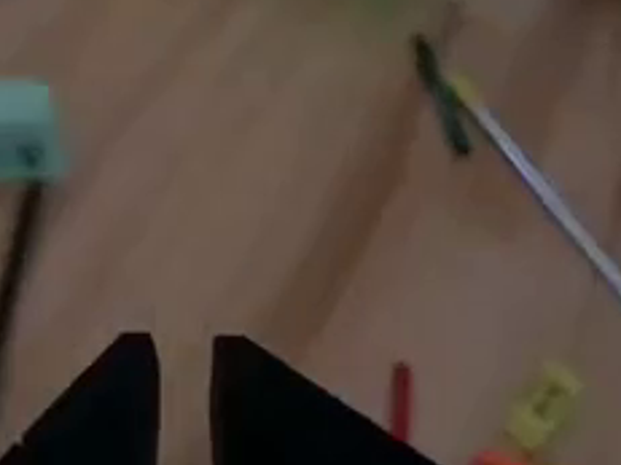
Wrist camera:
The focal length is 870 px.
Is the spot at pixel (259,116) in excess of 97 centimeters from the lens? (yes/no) no
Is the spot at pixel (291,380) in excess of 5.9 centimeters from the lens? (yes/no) yes
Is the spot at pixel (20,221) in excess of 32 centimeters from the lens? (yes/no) yes
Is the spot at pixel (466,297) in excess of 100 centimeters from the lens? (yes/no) no
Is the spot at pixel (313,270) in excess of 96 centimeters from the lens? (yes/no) no
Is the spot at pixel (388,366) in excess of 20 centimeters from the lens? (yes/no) yes
